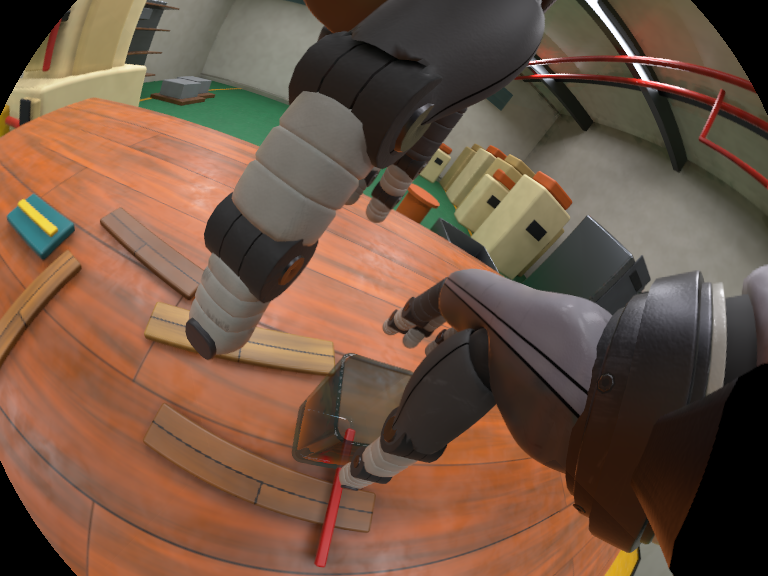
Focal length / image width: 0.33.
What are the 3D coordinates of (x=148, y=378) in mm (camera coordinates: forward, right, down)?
(168, -242, 93)

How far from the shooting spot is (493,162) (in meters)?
4.386

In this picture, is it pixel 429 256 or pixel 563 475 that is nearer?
pixel 563 475

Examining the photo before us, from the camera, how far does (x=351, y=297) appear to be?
42.2 centimetres

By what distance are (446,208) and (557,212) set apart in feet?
7.705

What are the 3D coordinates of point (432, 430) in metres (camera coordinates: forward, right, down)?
(0.075, 0.016, 0.048)

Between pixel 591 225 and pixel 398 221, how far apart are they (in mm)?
2834

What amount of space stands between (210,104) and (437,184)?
19.257 ft

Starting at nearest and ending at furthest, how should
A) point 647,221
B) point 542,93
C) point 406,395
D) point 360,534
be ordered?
point 406,395
point 360,534
point 647,221
point 542,93

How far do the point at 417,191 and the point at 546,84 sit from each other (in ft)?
16.464

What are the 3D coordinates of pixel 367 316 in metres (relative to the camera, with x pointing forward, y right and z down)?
(0.412, -0.027, 0.047)

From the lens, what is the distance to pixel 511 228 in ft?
11.135

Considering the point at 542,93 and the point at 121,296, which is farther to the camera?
the point at 542,93

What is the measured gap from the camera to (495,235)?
3644mm

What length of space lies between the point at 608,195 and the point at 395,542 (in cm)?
588.2

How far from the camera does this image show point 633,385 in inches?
0.92

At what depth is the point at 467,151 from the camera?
5.862 meters

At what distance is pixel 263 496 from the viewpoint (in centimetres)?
15.7

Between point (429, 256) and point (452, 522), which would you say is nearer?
point (452, 522)

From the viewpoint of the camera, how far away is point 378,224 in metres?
0.670

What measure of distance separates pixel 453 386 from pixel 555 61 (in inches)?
214.70

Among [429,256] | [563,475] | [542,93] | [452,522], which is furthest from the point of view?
[542,93]

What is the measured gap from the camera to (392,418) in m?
0.092
